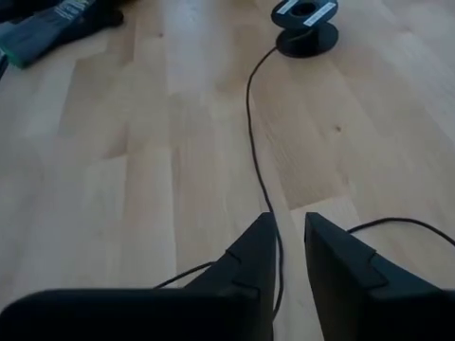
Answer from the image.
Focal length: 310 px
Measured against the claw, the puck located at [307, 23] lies right.
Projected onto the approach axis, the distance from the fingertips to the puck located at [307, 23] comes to 22.9 cm.
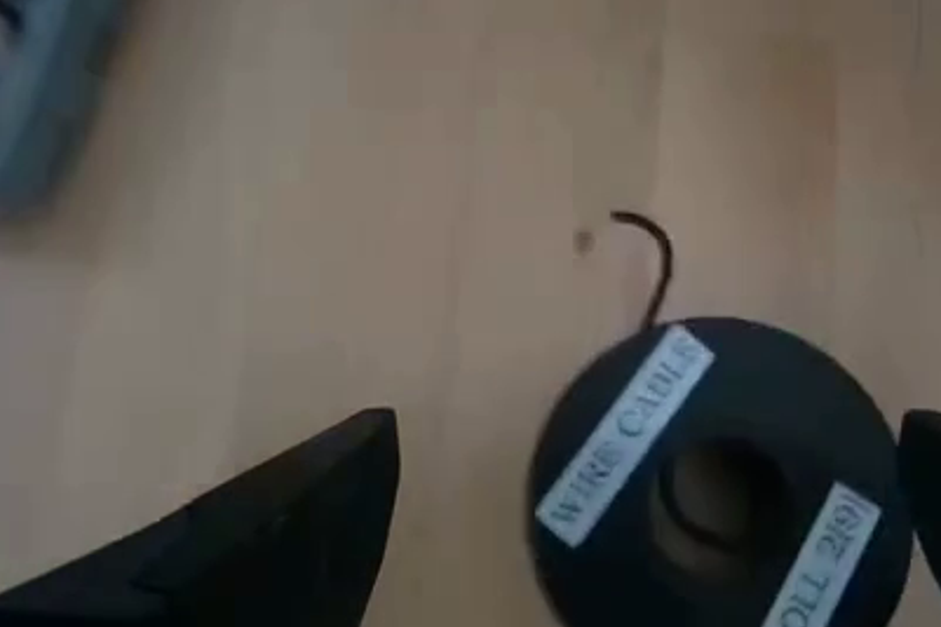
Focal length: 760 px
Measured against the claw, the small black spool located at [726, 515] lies right.
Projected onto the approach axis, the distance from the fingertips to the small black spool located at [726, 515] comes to 1.7 cm.
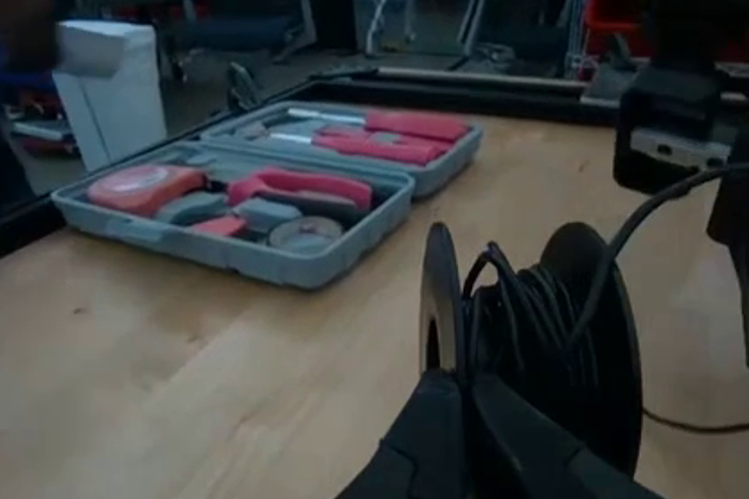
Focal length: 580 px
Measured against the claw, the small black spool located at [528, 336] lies right.
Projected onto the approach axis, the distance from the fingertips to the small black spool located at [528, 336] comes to 1.8 cm.
